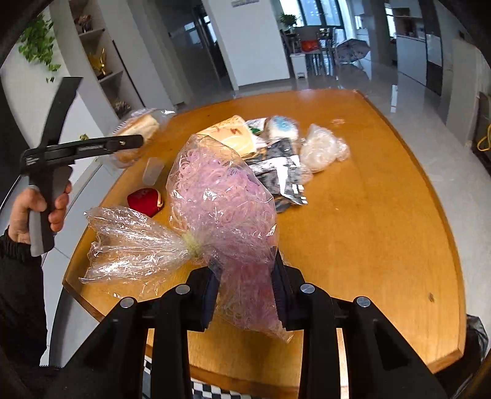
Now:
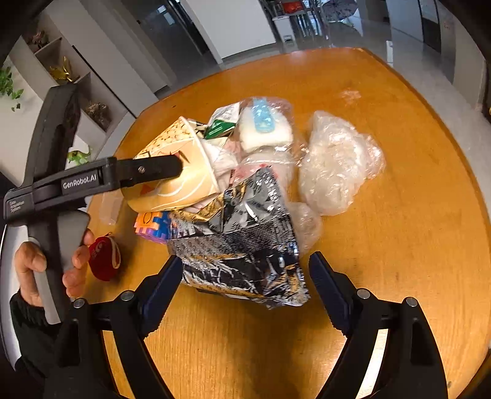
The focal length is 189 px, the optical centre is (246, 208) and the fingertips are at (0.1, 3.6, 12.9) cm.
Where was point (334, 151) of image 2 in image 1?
[319, 141]
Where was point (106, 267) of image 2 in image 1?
[149, 204]
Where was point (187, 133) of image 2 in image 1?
[240, 122]
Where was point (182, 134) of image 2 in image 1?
[237, 122]
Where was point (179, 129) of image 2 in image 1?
[235, 120]
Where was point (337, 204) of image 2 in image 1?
[319, 163]
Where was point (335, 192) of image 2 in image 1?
[318, 157]
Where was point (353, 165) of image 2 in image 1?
[328, 147]
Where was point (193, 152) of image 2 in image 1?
[244, 131]
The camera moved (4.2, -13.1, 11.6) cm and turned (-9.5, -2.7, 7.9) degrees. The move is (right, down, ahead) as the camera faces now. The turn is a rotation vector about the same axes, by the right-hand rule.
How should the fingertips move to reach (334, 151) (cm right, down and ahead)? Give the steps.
In image 1: (319, 141)
Lens distortion: too large to triangulate
Depth by eye: about 15.1 cm
Right of the camera: about 8.0 cm
Down from the camera: about -5.1 cm
From the fingertips = (right, down, depth) - fingertips = (8.0, -5.1, 15.1) - (0.1, 3.6, 12.9) = (7.9, -8.7, 2.2) cm
Would closing now pinch that exact spot? no
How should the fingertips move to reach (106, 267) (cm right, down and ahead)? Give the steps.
In image 1: (149, 204)
Lens distortion: too large to triangulate
Depth by eye: about 20.6 cm
Right of the camera: about -20.1 cm
Down from the camera: about 8.4 cm
From the fingertips = (right, down, depth) - fingertips = (-20.1, 8.4, 20.6) - (0.1, 3.6, 12.9) = (-20.2, 4.8, 7.7) cm
Would closing now pinch that exact spot? no
